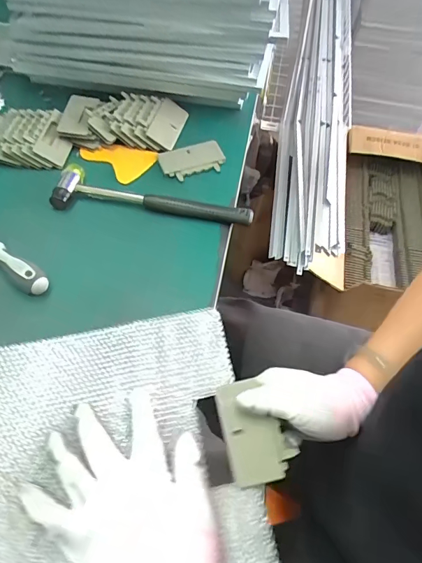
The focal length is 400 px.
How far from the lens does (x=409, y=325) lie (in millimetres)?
393

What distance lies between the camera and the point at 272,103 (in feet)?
3.099

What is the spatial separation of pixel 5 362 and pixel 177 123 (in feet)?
1.388

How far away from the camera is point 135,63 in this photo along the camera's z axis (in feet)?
1.741

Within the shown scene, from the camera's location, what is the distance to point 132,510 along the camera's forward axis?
1.017 feet

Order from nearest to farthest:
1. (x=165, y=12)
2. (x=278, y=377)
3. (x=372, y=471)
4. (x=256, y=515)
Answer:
1. (x=372, y=471)
2. (x=256, y=515)
3. (x=278, y=377)
4. (x=165, y=12)

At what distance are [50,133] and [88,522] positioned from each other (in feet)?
1.550

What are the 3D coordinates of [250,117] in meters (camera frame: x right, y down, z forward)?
(0.062, -0.257, 0.630)

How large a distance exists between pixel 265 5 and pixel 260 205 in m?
0.793

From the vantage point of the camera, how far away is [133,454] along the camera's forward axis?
0.333 meters

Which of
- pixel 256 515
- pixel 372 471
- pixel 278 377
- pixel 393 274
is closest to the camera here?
pixel 372 471

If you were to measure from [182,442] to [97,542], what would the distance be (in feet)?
0.305

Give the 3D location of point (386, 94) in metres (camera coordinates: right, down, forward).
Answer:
(0.668, -0.710, 1.535)

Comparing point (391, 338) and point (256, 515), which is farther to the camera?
point (391, 338)

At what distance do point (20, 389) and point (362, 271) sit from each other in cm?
87.4

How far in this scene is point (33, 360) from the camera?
1.275 feet

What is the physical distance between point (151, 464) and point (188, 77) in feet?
1.551

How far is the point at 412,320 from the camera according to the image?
0.395 metres

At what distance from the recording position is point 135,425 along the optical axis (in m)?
0.350

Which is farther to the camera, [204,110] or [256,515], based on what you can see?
[204,110]

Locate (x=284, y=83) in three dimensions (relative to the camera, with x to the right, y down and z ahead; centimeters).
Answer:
(19.2, -51.6, 105.2)

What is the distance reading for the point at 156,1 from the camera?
460 mm

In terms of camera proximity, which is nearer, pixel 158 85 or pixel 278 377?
pixel 278 377
